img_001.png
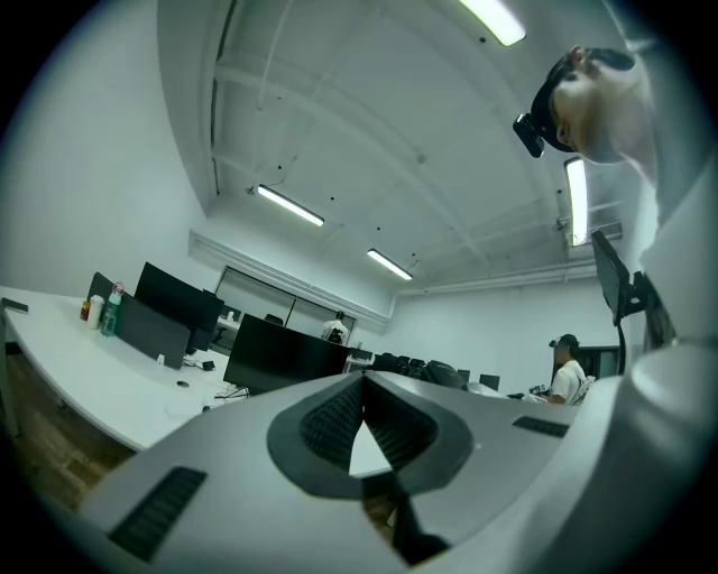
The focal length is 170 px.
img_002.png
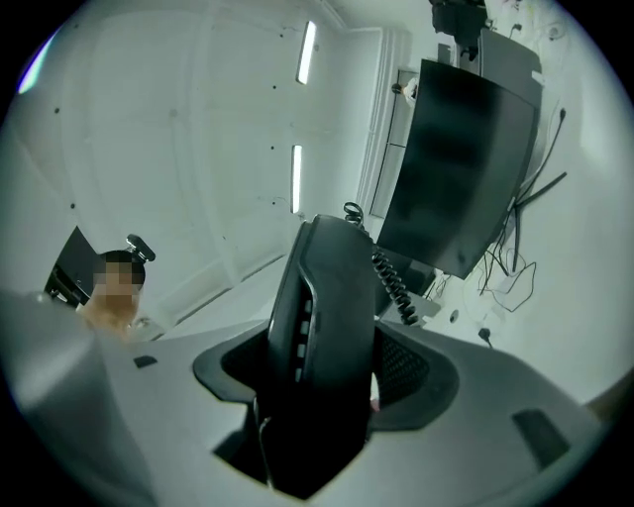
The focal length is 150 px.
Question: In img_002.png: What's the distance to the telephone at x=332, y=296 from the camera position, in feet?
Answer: 0.3 feet

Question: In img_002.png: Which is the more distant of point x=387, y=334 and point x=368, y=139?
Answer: point x=368, y=139

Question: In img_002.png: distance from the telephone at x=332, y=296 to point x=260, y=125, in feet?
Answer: 9.4 feet

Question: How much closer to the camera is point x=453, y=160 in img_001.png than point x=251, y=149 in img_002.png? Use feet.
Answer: 1.3 feet

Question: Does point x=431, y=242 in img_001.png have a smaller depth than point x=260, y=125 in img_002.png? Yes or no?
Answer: no

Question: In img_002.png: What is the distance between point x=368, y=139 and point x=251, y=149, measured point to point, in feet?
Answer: 7.0 feet

